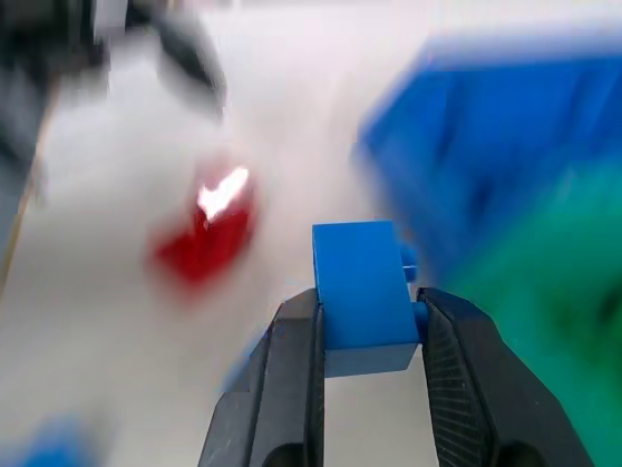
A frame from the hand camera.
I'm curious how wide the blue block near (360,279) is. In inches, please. 0.8
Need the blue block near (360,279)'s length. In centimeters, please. 3.5
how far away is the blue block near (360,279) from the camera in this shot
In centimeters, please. 9.8
